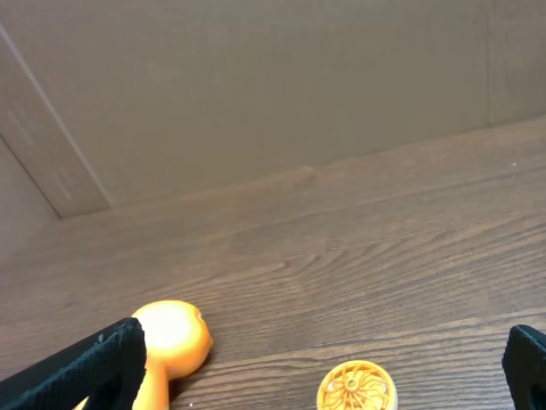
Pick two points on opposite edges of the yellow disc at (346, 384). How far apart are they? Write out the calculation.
Physical span: about 4.8 cm
Endpoints: (320, 384), (394, 384)
Apparent span = 394 - 320 = 74 px
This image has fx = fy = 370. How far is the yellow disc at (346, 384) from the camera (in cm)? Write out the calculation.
Distance = focal length * physical span / apparent span = 370 * 4.8 / 74 = 24.0 cm
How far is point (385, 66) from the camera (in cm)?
53.9
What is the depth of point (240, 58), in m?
0.528
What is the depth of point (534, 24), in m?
0.516
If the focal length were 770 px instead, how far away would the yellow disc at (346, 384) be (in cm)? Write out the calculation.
Distance = focal length * physical span / apparent span = 770 * 4.8 / 74 = 49.9 cm
